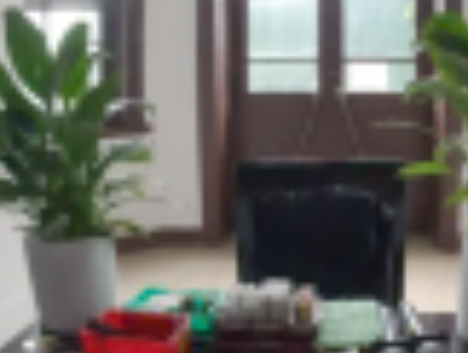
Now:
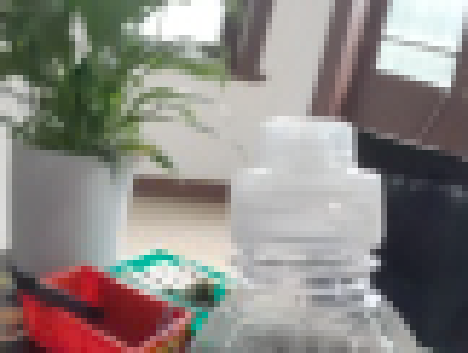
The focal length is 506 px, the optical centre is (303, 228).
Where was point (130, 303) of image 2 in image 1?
[149, 322]
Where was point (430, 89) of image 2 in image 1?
[301, 97]
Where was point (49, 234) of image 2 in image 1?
[74, 298]
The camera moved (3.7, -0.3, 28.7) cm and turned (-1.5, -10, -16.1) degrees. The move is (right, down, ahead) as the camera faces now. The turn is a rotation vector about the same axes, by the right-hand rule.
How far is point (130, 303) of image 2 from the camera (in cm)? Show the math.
Same point in image 1: (149, 322)
Lens distortion: too large to triangulate
Depth by eye ≈ 47.3 cm
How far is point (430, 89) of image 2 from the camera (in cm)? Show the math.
Same point in image 1: (301, 97)
Lens distortion: too large to triangulate
Depth by eye ≈ 345.0 cm
